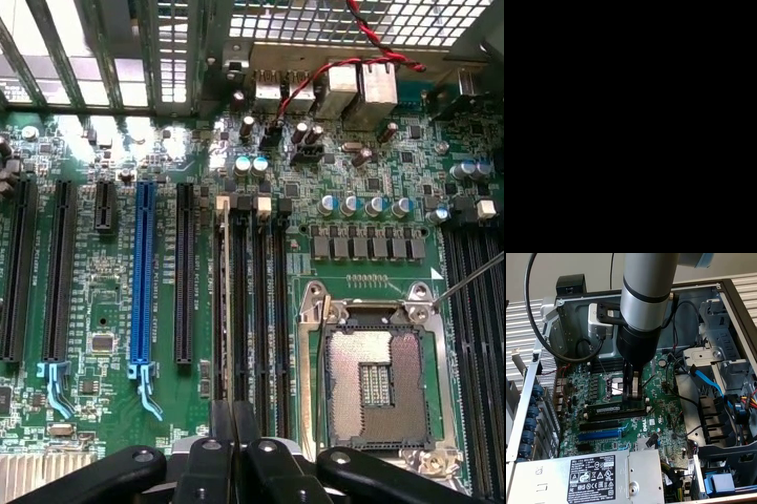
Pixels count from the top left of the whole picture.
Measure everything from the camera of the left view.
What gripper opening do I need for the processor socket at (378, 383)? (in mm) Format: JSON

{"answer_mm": 50}

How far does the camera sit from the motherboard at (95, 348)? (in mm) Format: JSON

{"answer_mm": 201}

